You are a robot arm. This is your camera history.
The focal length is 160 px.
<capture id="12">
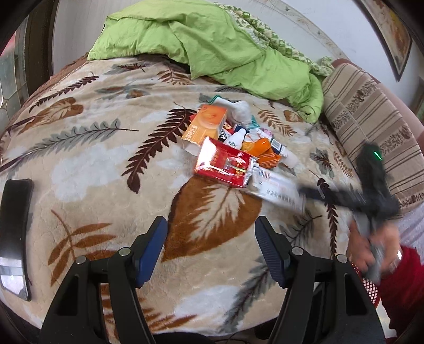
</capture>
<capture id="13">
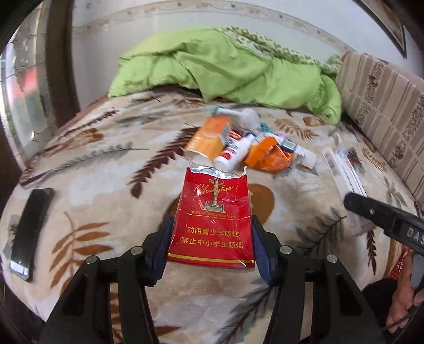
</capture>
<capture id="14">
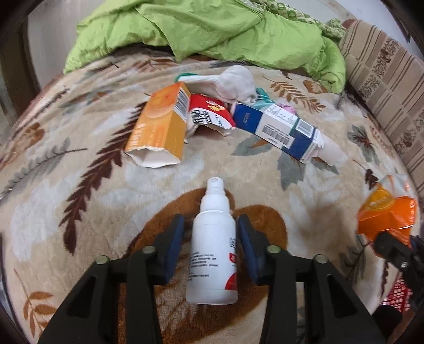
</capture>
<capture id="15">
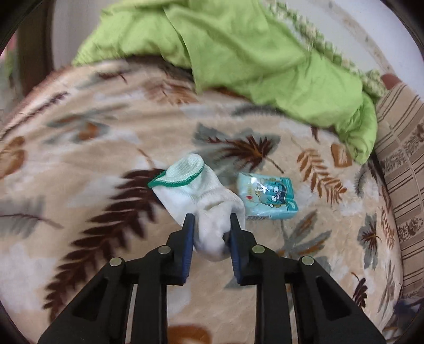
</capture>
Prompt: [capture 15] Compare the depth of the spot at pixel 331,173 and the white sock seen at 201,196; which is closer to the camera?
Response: The white sock seen at 201,196

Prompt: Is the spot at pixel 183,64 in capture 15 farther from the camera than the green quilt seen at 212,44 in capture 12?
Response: No

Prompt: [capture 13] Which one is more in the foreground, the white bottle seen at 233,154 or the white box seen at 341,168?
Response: The white box

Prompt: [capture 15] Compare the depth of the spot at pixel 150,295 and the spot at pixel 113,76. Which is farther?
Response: The spot at pixel 113,76

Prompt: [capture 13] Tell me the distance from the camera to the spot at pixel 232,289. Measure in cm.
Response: 12.4 cm

